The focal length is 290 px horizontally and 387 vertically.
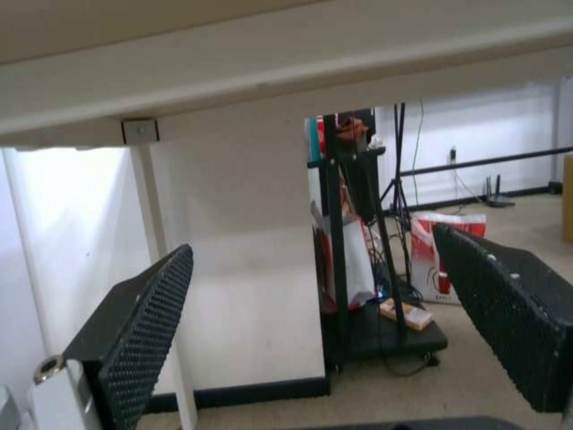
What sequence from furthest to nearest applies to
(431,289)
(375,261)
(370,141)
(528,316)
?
(375,261) > (431,289) > (370,141) > (528,316)

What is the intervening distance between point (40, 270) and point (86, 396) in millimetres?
1153

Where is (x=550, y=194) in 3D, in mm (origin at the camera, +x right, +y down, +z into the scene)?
(2546, -196, 2821)

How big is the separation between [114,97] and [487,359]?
3.938 feet

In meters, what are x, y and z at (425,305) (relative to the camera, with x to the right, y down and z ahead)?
(0.636, 0.294, 1.347)

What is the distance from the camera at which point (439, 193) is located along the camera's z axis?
2.910 meters

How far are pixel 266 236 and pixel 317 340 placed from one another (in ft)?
0.993

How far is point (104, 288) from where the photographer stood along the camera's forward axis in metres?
0.935

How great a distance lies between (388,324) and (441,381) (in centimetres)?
22.5

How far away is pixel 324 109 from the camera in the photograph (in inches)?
28.18

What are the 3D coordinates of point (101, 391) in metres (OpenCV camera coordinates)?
(-0.048, 0.033, 0.074)

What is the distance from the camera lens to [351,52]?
0.270 metres

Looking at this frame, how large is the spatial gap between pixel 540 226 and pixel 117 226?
2595 millimetres

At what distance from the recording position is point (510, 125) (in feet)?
9.174

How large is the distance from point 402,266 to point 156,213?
129.4 centimetres

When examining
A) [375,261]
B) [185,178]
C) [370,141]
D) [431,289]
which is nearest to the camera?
[185,178]

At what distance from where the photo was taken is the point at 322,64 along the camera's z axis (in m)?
0.274

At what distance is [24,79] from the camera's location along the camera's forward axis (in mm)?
289

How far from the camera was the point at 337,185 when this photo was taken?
976 mm

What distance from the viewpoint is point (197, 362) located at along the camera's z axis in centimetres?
97.0

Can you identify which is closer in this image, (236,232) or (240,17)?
(240,17)

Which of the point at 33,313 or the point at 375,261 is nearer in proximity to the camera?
the point at 33,313

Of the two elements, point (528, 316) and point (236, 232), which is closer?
point (528, 316)
